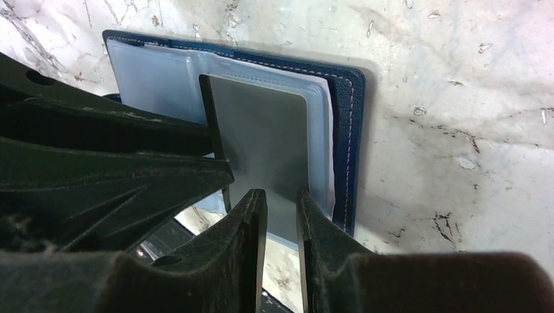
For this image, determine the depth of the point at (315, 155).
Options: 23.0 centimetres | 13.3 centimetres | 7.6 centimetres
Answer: 13.3 centimetres
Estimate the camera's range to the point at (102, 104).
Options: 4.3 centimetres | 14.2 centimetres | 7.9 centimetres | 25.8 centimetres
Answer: 14.2 centimetres
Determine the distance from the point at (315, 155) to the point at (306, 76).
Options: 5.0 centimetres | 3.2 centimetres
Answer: 3.2 centimetres
